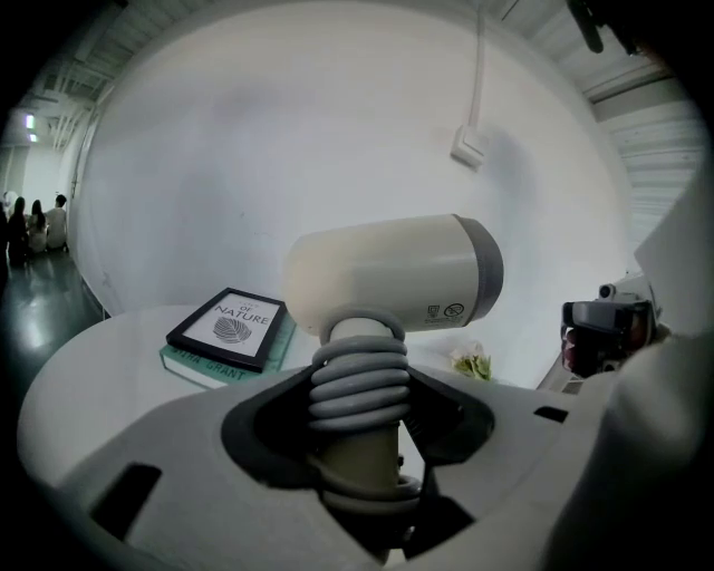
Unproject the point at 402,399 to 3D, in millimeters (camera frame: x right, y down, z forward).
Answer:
(23, 60, 76)

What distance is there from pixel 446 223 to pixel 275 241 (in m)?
0.421

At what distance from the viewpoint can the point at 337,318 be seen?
10.0 cm

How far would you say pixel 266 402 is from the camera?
53mm

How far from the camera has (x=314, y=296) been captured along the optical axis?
104mm

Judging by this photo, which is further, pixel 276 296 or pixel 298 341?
pixel 276 296

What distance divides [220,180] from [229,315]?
0.411m

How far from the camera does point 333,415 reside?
69 millimetres

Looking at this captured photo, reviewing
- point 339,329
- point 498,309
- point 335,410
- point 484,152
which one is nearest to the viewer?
point 335,410

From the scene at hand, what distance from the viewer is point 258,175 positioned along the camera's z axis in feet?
1.204

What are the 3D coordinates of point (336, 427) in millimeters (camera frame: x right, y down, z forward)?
(-11, 70, 67)

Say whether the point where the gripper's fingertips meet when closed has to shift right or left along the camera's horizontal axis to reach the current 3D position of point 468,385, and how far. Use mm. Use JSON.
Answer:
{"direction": "right", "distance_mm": 42}

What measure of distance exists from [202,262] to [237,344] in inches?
16.17

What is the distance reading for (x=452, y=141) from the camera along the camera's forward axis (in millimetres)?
338

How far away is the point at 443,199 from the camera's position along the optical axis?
1.241ft

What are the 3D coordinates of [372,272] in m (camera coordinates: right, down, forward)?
(0.008, -0.007, 0.098)

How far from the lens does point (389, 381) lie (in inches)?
3.00

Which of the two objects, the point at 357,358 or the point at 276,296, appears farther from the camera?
the point at 276,296

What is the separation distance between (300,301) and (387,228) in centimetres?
7.4

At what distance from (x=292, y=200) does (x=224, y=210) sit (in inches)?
8.61

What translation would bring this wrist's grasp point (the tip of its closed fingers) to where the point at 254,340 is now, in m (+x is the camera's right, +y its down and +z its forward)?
(-0.173, 0.038, 0.128)

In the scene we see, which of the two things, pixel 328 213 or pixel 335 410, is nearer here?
pixel 335 410

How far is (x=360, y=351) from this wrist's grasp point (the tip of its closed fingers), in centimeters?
3.2

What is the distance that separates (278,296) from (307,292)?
38.8 cm

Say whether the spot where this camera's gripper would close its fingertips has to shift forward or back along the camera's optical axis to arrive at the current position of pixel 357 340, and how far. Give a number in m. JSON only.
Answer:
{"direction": "back", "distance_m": 0.026}

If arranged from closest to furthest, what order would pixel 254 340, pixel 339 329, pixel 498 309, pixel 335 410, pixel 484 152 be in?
pixel 335 410 → pixel 339 329 → pixel 254 340 → pixel 484 152 → pixel 498 309

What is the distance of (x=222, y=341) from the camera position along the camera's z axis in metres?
0.206
